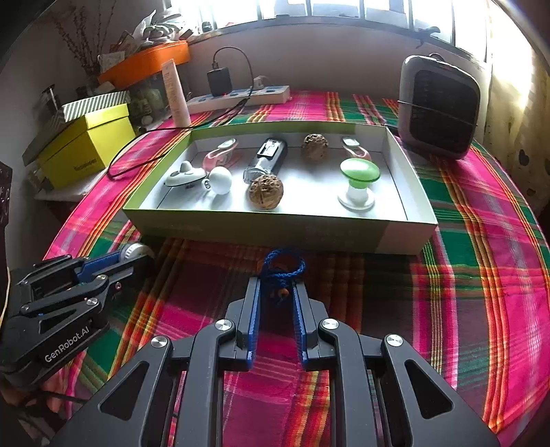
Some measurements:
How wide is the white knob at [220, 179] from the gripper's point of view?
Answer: 0.021 meters.
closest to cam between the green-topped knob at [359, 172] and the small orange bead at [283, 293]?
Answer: The small orange bead.
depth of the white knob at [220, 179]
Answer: 0.180 meters.
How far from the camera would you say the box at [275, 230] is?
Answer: 0.132 meters.
